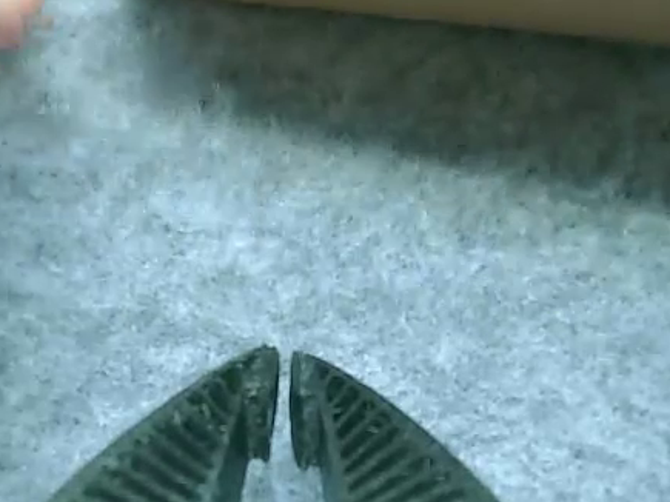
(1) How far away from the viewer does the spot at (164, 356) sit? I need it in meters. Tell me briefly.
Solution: The estimated depth of the spot at (164, 356) from the camera is 0.138 meters.
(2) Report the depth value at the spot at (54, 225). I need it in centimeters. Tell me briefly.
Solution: Relative to the camera, the spot at (54, 225) sits at a depth of 14.2 centimeters.
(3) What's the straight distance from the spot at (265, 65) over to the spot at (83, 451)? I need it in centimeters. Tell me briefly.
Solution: Taking depth into account, the spot at (265, 65) and the spot at (83, 451) are 8.6 centimeters apart.
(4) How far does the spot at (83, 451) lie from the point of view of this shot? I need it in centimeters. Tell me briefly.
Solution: The estimated depth of the spot at (83, 451) from the camera is 13.6 centimeters.
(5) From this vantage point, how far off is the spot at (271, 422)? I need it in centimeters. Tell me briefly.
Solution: The spot at (271, 422) is at a depth of 11.5 centimeters.
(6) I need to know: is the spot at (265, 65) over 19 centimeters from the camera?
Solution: nope
